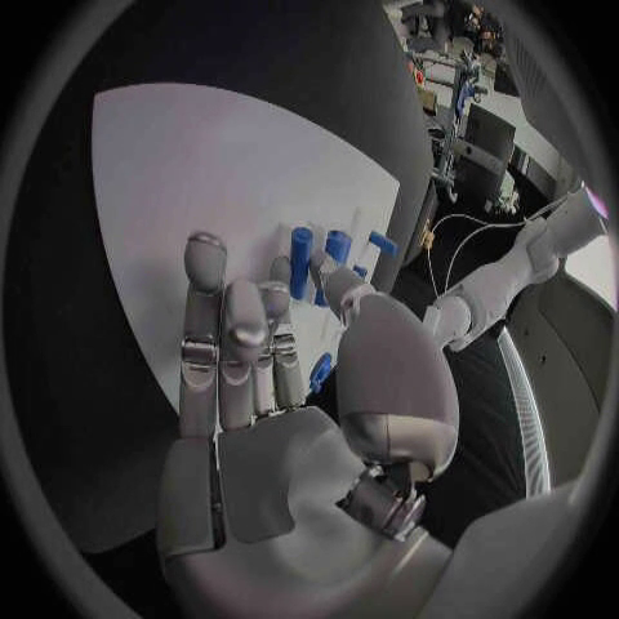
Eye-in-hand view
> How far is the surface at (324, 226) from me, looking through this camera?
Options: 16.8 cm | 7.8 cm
16.8 cm
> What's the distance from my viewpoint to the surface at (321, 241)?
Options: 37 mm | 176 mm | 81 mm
176 mm
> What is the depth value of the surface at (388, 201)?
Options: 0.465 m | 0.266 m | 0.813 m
0.266 m
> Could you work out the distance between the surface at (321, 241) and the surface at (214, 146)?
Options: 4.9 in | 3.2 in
4.9 in
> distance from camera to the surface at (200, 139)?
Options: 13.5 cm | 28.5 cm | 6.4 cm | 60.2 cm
6.4 cm
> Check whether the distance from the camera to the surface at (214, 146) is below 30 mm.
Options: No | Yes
No
